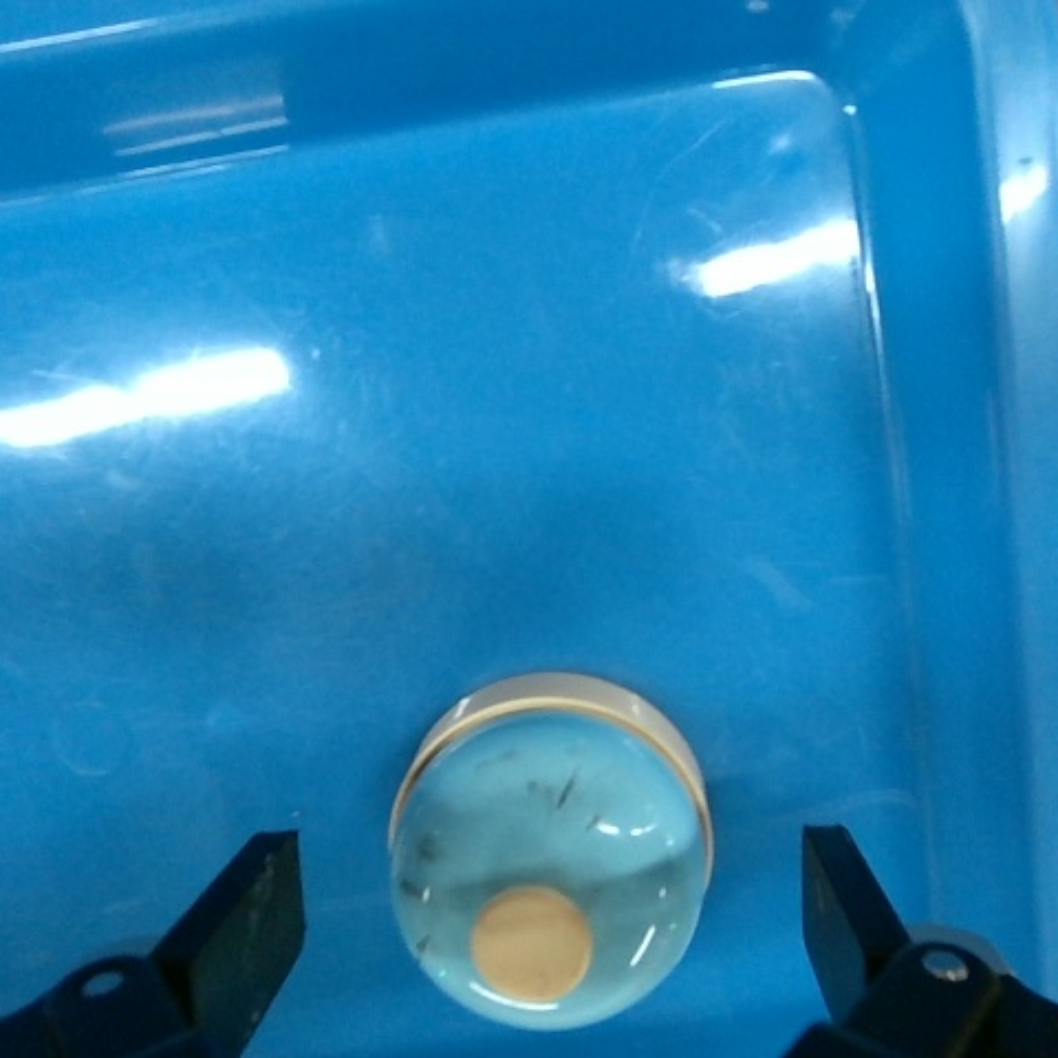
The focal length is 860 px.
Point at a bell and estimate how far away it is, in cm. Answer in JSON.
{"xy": [552, 847], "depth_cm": 14.3}
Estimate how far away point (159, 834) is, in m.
0.183
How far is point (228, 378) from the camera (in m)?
0.165
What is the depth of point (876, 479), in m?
0.165
